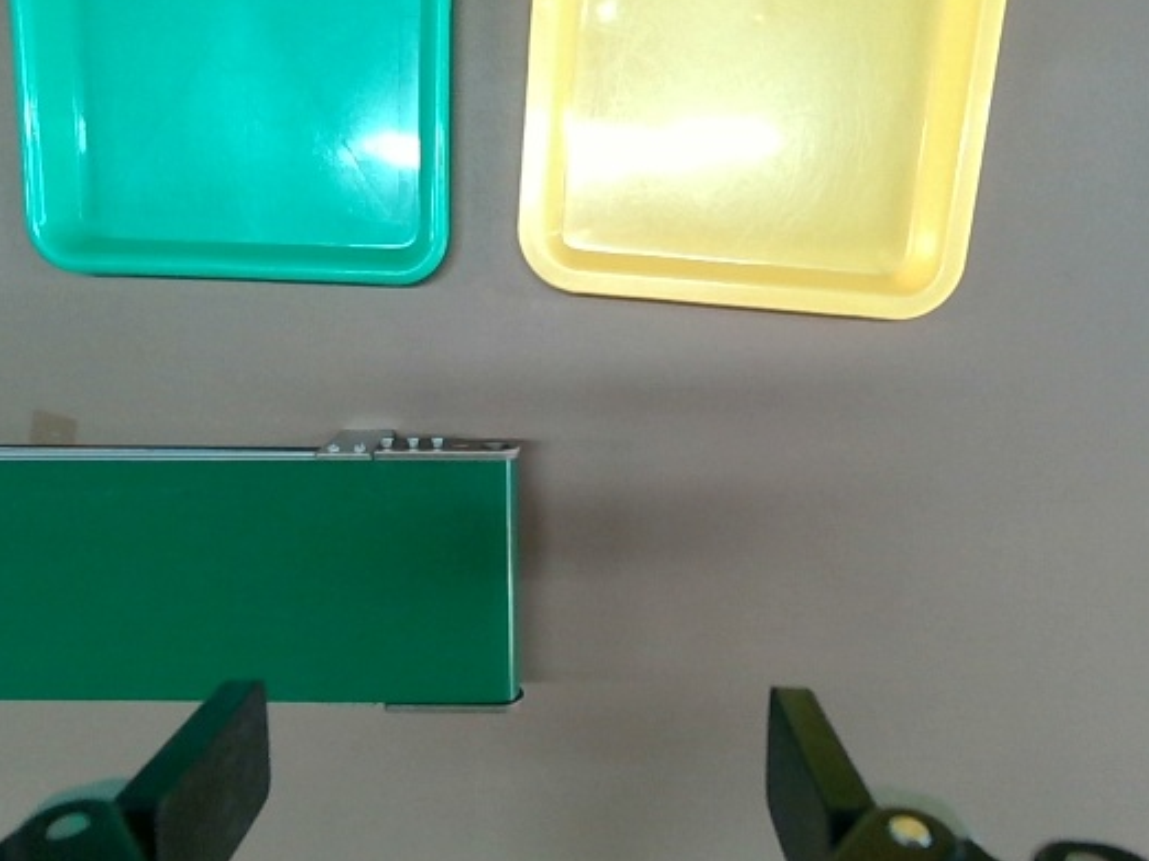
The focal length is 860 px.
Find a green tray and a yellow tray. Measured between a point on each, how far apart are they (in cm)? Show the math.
Green tray: at (232, 29), depth ≈ 50.9 cm
Yellow tray: at (764, 53), depth ≈ 50.8 cm
Difference across the image ≈ 32.0 cm
Depth difference = 50.9 - 50.8 = 0.1 cm
Distance = sqrt(difference across the image^2 + depth difference^2) = sqrt(32.0^2 + 0.1^2) = 32.0 cm
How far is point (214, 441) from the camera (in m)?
0.552
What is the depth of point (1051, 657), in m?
0.571
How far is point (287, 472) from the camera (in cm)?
48.3
